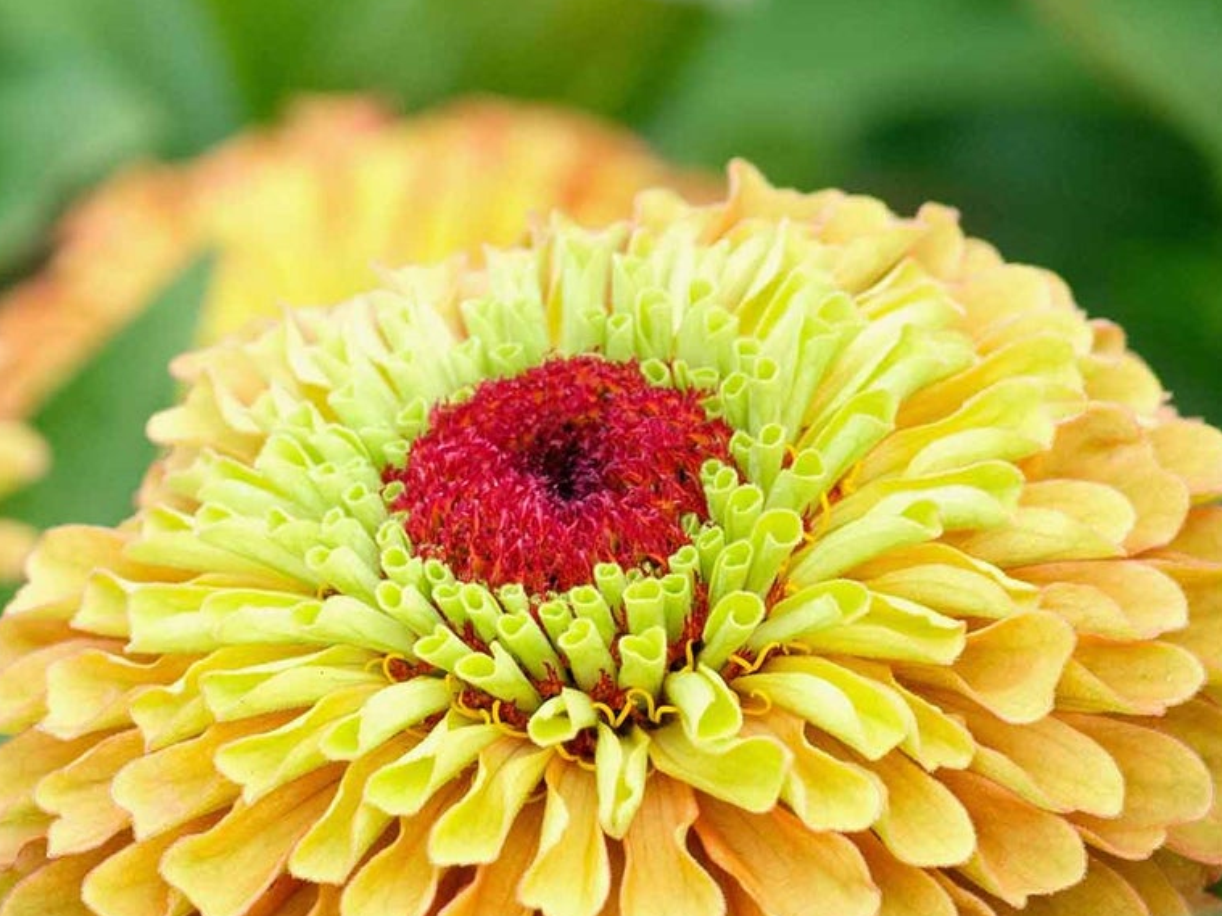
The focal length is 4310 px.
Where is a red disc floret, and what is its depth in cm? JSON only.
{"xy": [559, 475], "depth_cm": 23.1}
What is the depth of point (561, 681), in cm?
22.9
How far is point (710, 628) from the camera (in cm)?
22.6
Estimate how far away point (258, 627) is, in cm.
22.5
